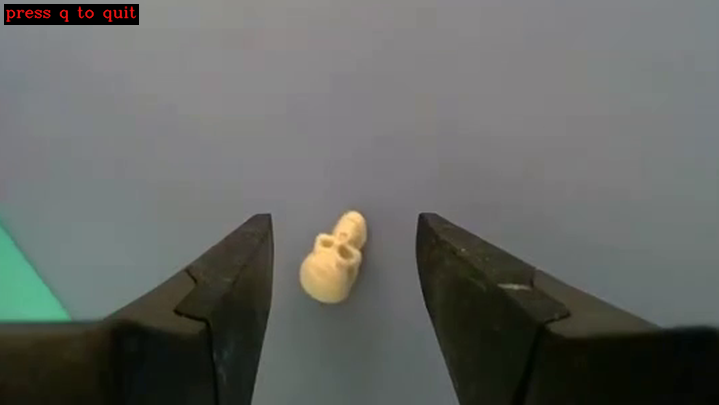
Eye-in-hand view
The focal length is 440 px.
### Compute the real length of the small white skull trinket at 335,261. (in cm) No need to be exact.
3

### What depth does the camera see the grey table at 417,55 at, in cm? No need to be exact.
13

